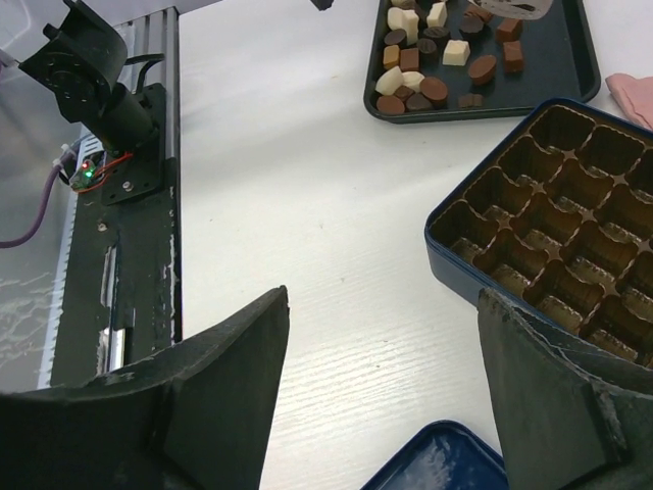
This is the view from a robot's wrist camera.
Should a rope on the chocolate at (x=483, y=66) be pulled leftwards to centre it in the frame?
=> Yes
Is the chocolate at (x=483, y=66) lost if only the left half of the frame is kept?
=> Yes
